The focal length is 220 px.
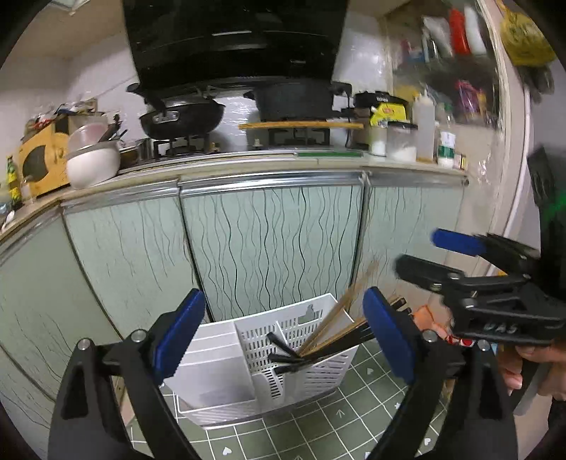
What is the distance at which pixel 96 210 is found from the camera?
436 millimetres

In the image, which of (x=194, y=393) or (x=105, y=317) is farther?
(x=105, y=317)

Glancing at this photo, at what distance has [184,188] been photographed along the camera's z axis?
465mm

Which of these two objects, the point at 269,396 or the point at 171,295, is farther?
the point at 171,295

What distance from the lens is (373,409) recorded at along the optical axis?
0.26 metres

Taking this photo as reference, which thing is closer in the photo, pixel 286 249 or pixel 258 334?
pixel 258 334

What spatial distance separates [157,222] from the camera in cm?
48.3

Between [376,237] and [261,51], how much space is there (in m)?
0.85

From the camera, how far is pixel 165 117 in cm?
51.8

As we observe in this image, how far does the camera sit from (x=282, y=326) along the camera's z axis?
27.9cm

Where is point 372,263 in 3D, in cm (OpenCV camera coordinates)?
(26.7, 8.8, 60.6)

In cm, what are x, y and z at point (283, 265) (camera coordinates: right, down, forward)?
(0.3, 8.5, 58.5)

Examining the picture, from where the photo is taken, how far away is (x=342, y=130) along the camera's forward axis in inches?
37.40

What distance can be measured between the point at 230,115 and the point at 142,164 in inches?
20.83

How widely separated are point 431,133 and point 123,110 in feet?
4.49

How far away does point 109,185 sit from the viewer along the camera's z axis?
0.42 metres

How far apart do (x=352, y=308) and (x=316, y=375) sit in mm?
501

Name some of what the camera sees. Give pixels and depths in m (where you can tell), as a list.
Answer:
- white bowl [92, 166]
- wok [180, 117]: 0.542 m
- white slotted utensil caddy [226, 368]: 0.194 m
- black pot [294, 99]: 0.601 m
